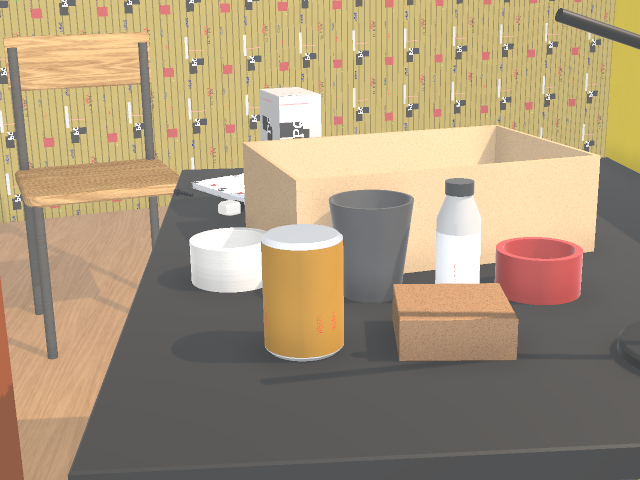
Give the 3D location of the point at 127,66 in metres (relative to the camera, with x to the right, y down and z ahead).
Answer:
(-0.586, -0.528, 2.814)

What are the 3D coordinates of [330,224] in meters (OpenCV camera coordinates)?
(0.012, -0.017, 1.027)

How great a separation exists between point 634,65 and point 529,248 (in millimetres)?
702

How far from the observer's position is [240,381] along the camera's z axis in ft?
2.595

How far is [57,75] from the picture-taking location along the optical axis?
2.746 meters

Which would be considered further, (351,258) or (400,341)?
(351,258)

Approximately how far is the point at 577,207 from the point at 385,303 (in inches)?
11.89

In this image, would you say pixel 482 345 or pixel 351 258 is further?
pixel 351 258

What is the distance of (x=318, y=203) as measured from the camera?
3.334 feet

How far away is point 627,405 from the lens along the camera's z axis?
735mm

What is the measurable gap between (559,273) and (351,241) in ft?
0.711

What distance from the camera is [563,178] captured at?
1102mm

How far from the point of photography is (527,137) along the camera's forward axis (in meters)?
1.260

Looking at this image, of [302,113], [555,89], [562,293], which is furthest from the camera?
[555,89]

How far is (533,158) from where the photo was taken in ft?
4.101

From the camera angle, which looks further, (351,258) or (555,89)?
(555,89)

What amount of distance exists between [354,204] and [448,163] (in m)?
0.358

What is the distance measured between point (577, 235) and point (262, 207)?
39.0cm

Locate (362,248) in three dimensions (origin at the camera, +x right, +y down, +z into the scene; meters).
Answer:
(0.044, 0.009, 0.953)

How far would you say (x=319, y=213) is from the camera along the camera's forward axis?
102.0cm

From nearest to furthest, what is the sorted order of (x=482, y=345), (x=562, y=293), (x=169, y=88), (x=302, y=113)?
(x=482, y=345), (x=562, y=293), (x=302, y=113), (x=169, y=88)

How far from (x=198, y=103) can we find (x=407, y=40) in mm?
1080

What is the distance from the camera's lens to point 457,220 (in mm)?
936
